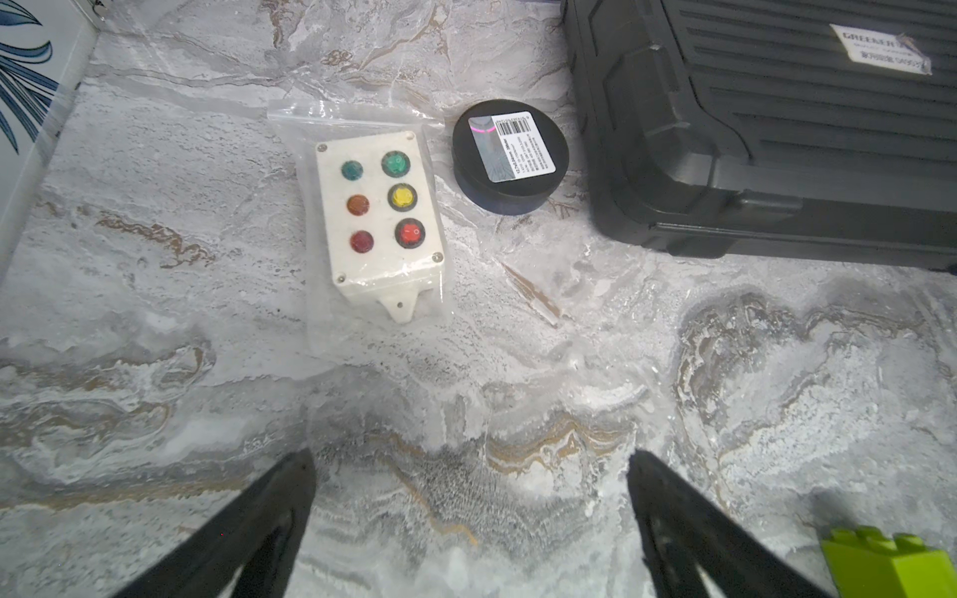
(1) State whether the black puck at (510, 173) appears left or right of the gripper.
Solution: right
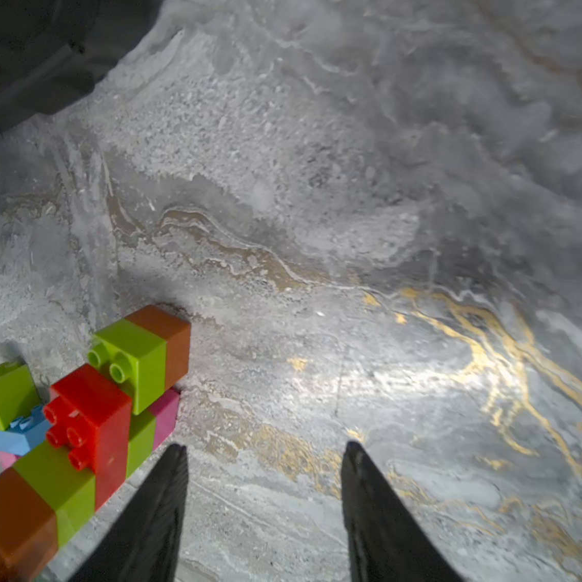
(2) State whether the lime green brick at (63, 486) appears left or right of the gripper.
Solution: left
